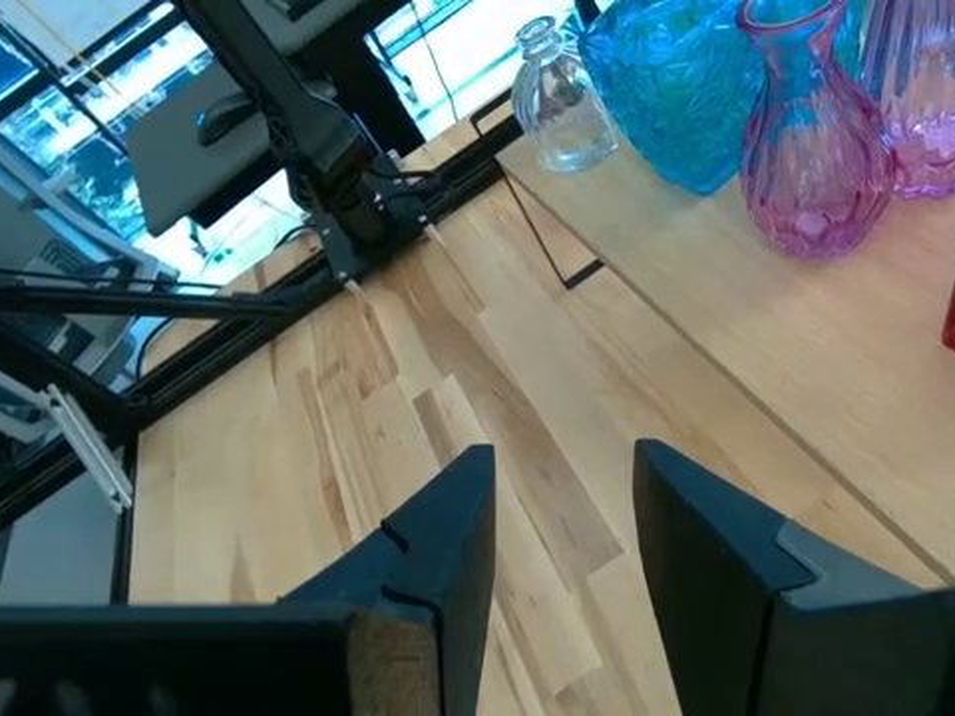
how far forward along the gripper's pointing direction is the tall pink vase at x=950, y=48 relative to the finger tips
174 millimetres ahead.

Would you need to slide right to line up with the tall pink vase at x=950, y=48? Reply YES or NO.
YES

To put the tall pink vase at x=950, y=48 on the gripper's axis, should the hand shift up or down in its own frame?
Go up.

